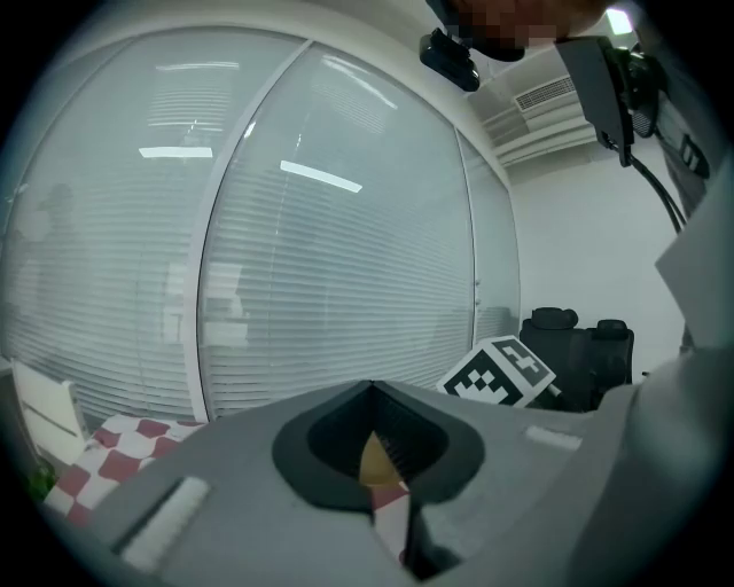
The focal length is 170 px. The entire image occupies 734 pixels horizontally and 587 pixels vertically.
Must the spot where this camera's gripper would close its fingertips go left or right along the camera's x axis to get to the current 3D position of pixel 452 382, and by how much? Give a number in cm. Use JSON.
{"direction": "right", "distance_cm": 6.8}

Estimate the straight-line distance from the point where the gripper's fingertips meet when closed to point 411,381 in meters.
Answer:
0.548

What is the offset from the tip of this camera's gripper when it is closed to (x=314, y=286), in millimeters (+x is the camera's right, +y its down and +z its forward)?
(-144, -74, 310)

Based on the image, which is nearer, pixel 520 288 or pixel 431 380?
pixel 431 380

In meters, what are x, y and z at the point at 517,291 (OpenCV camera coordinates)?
(1.341, -0.023, 1.285)

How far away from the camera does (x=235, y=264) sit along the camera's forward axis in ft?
1.070

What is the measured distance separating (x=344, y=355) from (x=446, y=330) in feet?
1.471

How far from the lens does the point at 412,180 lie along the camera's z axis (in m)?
0.599

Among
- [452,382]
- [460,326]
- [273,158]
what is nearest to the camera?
[452,382]

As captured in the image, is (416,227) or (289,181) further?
(416,227)

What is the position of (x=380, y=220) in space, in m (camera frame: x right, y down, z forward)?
(0.034, -0.232, 0.519)

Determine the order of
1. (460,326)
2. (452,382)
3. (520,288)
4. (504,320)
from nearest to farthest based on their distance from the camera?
(452,382) → (460,326) → (504,320) → (520,288)

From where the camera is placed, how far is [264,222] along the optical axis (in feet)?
1.169

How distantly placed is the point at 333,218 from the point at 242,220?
22.8cm

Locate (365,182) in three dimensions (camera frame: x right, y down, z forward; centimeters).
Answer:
(-1.3, -35.4, 49.3)

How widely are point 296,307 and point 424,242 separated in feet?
1.636

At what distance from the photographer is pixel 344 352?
1.494ft

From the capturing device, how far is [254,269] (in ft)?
1.140

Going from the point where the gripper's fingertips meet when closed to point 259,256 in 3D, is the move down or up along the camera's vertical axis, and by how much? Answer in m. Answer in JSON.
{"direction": "up", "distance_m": 0.141}

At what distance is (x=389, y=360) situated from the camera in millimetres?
528

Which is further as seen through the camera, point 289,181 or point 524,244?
point 524,244

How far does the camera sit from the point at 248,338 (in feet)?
1.108

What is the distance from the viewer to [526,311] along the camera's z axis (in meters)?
1.303

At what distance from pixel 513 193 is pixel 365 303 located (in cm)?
219.7

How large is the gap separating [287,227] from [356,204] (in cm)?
21.2

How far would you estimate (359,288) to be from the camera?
48.1 centimetres

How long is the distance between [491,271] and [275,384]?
118.8 cm
